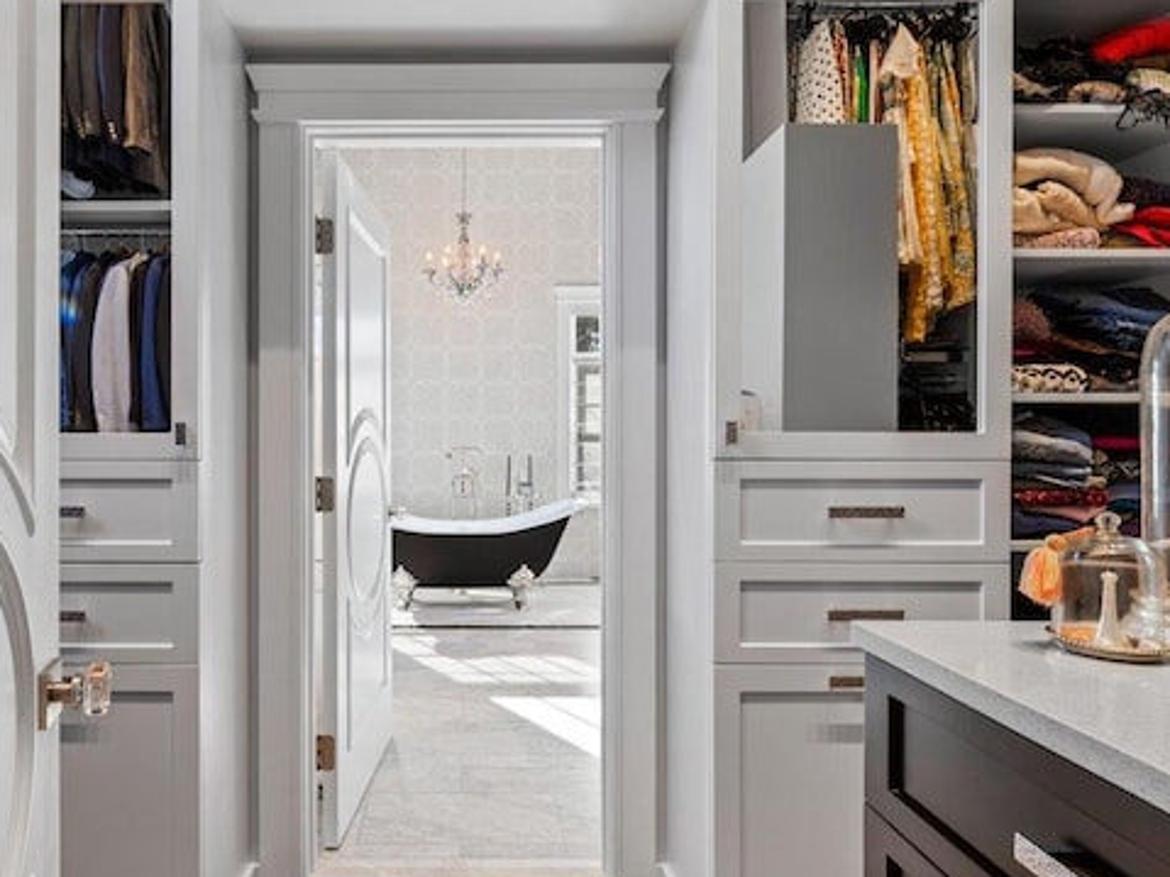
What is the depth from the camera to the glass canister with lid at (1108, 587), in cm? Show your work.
Opposite edges: (1107, 512), (1107, 660)
True span parallel to the image plane ≈ 17.7 cm
Span in the image = 660 − 512 = 148 px
Focal length ≈ 1070 px
Distance from the camera = focal length × true span ÷ span in the image = 1070 × 17.7 ÷ 148 = 128.0 cm
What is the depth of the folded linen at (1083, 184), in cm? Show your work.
Opposite edges: (1017, 151), (1131, 214)
True span parallel to the image plane ≈ 28.7 cm
Span in the image = √((1131 − 1017)² + (214 − 151)²) = 130 px
Distance from the camera = focal length × true span ÷ span in the image = 1070 × 28.7 ÷ 130 = 236.2 cm
